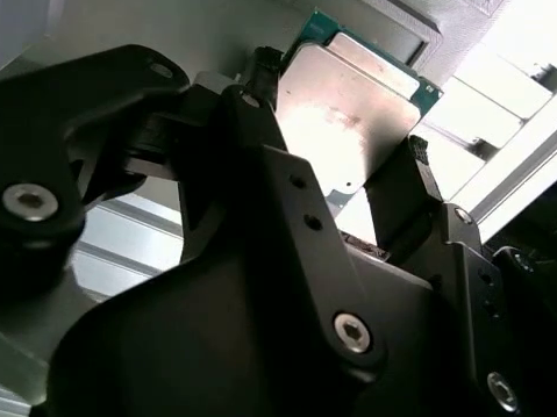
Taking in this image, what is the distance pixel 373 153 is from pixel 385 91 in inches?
0.88

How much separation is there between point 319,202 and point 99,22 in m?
0.132

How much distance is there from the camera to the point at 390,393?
73 mm

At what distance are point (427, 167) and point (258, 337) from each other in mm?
96

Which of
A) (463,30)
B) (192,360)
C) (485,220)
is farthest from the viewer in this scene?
(485,220)

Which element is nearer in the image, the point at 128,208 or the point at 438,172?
the point at 438,172

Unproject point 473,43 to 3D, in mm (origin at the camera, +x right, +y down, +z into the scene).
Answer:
(74, -63, 173)

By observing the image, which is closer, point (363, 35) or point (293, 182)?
point (293, 182)

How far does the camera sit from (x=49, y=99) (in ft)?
0.276

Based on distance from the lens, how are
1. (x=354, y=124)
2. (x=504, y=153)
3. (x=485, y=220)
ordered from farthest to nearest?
1. (x=485, y=220)
2. (x=504, y=153)
3. (x=354, y=124)

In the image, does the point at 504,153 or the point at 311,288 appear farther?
the point at 504,153

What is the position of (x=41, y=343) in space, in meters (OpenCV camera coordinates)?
(-0.032, 0.018, 0.063)

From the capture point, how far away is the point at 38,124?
0.255 feet

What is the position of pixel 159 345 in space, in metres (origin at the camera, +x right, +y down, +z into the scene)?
(-0.016, 0.018, 0.062)

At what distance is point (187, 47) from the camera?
180 mm

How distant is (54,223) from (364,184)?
0.385 feet

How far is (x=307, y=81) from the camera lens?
137 mm

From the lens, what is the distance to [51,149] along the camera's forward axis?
0.246 ft

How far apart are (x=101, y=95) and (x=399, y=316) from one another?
72mm

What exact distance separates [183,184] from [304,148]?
5.1cm

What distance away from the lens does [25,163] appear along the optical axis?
7.0 cm

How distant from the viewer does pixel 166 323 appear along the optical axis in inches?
2.57

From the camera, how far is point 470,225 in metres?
0.126
